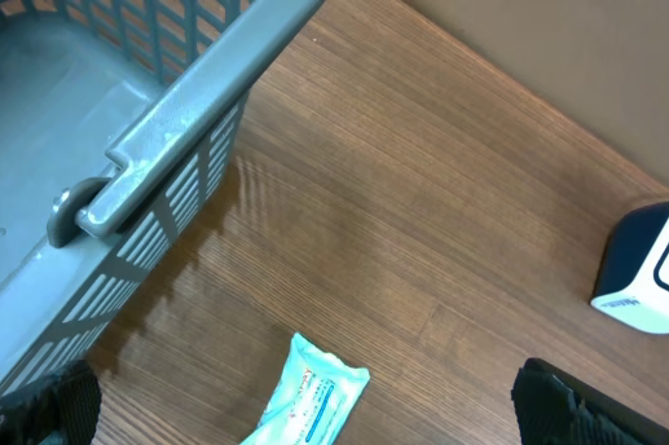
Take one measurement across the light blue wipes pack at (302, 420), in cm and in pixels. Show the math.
Actual span ~ 6.3 cm
Edges: (269, 402), (334, 439)
Span in the image = sqrt((334 - 269)**2 + (439 - 402)**2) = 75 px
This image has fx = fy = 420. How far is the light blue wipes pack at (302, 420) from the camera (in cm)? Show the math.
Depth = focal length * actual span / span in the image = 420 * 6.3 / 75 = 35.3 cm
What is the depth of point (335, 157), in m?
0.43
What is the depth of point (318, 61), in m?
0.45
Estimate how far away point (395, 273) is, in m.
0.42
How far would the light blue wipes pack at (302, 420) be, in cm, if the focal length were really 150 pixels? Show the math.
Depth = focal length * actual span / span in the image = 150 * 6.3 / 75 = 12.6 cm
